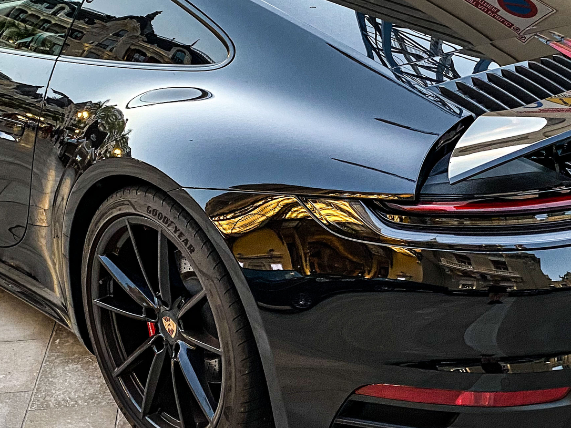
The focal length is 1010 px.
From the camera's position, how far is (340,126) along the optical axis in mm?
2341

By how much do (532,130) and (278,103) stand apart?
0.69 m

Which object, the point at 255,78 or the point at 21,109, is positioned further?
the point at 21,109

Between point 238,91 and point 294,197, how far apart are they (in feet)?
1.31

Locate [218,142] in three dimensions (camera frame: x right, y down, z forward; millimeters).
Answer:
(-165, -177, 2519)

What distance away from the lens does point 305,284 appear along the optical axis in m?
2.32

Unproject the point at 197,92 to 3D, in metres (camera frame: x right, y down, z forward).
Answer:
(-0.23, -0.32, 2.67)

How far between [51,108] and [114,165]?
1.47 ft

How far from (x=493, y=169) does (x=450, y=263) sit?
0.22 meters

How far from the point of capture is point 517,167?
215cm

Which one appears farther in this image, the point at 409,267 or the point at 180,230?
the point at 180,230

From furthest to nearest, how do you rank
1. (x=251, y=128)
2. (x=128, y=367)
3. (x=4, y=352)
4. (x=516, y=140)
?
(x=4, y=352) > (x=128, y=367) > (x=251, y=128) > (x=516, y=140)

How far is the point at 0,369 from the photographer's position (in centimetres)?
360

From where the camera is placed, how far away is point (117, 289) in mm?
2990

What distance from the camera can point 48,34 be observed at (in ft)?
10.7

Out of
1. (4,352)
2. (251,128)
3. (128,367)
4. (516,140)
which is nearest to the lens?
(516,140)

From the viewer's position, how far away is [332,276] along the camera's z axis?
2.29 metres

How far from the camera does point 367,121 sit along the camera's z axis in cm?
231

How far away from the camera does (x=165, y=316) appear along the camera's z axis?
2.78m

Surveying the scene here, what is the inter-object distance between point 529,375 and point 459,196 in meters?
0.42

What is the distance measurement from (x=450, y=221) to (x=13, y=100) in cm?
170

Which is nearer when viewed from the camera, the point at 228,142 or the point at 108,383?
the point at 228,142

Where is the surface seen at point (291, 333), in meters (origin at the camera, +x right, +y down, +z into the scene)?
(0.02, 0.28, 2.38)
